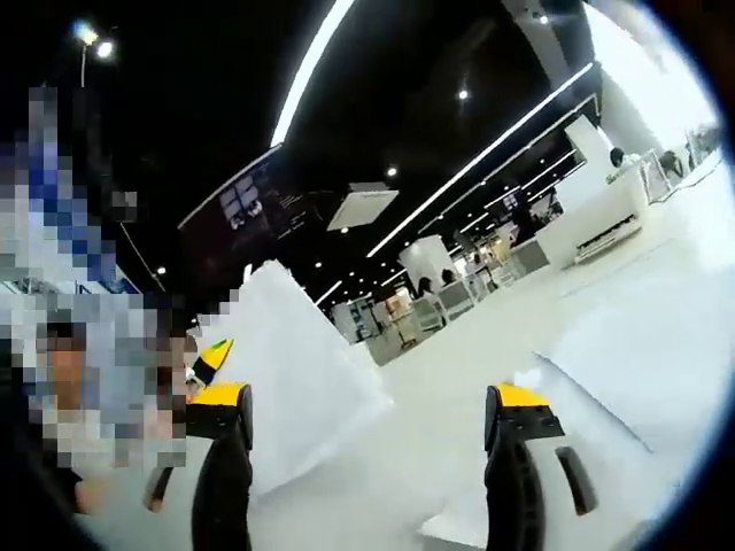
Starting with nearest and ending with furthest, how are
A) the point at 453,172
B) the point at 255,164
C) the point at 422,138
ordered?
the point at 255,164 → the point at 422,138 → the point at 453,172

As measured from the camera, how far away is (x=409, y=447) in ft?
0.624

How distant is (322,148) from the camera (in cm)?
251.4

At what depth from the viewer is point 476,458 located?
0.417ft

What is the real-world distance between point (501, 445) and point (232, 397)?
10.8cm

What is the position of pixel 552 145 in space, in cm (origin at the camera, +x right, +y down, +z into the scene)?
(435.6, -315.7, 375.7)

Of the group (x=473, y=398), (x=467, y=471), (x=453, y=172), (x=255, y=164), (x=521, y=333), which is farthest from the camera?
(x=453, y=172)

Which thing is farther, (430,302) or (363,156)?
(430,302)

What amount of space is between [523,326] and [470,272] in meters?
3.253

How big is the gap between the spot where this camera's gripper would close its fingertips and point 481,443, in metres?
0.108

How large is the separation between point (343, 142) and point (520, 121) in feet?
9.763

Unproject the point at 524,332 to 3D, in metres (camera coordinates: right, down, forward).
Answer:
(0.259, 0.088, 0.334)

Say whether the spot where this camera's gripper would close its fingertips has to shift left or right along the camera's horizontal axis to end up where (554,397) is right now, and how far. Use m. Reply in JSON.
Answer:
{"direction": "right", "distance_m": 0.142}

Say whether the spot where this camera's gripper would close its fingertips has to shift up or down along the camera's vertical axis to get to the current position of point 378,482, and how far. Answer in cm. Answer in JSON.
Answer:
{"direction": "down", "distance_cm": 11.3}

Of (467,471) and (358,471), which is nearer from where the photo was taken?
(467,471)

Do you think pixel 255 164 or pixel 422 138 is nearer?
pixel 255 164

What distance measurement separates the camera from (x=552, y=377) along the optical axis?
0.545 feet

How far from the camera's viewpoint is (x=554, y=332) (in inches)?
10.14

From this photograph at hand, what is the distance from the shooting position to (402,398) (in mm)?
337

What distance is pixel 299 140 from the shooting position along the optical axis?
2265 mm

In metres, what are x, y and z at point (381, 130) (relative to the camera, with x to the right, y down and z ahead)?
(0.174, -1.833, 2.568)

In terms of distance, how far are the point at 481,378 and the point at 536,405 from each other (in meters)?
0.227

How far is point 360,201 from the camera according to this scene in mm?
3369

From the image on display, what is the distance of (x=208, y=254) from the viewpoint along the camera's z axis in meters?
0.813

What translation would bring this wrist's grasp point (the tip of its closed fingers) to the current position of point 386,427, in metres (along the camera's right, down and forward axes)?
(0.012, 0.127, 0.129)

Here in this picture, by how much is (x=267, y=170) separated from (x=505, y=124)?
4.089m

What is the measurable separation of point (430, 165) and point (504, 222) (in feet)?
5.249
